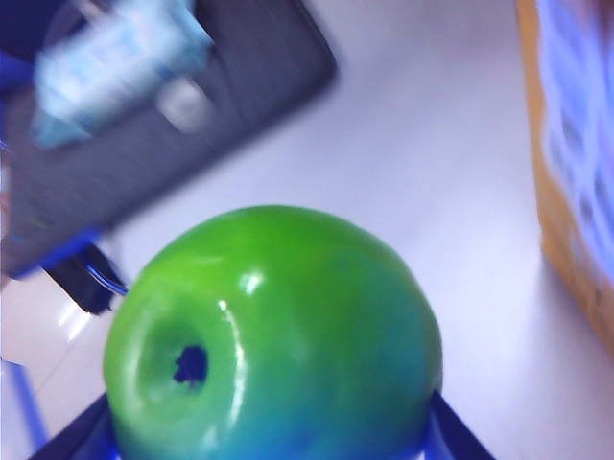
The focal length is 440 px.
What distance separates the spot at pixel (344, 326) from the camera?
About 3.1 in.
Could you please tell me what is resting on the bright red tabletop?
The tabletop isn't red; it is a pale, greyish-lavender surface, and the blurry orange-edged object at the right appears to rest on it.
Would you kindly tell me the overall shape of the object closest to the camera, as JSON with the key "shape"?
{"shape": "round"}
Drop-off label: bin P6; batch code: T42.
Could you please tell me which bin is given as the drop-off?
The drop-off is bin P6.
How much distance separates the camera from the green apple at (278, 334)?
About 3.0 in.
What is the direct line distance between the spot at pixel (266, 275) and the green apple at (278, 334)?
About 0.4 in.
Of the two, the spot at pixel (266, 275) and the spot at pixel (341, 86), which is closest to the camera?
The spot at pixel (266, 275).
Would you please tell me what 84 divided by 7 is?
84 divided by 7 is 12.
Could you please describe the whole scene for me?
A shiny green, apple-like object is in the foreground at the bottom, above a pale surface. Behind it, out of focus, a dark flat object with a light blue crinkled item on it is at the upper left. An orange-edged object with a pale bluish face is at the right edge.
